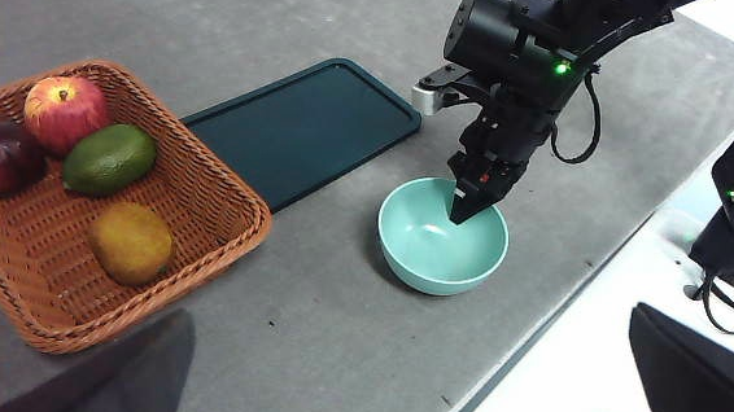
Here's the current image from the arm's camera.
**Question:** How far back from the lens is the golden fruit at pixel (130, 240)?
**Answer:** About 46.9 centimetres

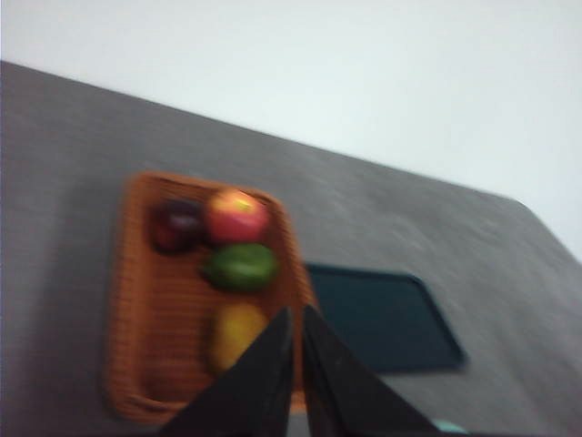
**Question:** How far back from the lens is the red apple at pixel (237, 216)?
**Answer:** About 47.4 centimetres

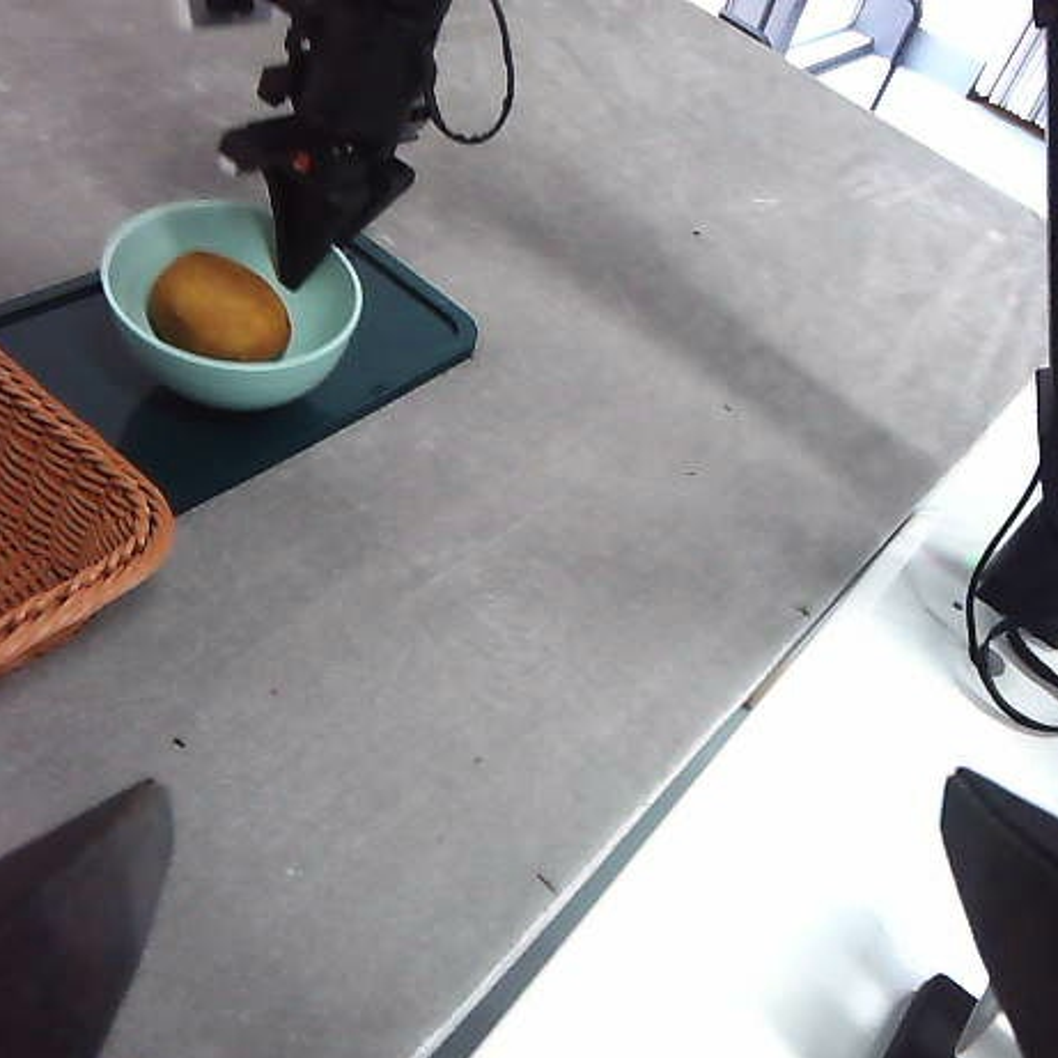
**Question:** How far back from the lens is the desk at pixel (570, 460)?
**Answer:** About 59.5 centimetres

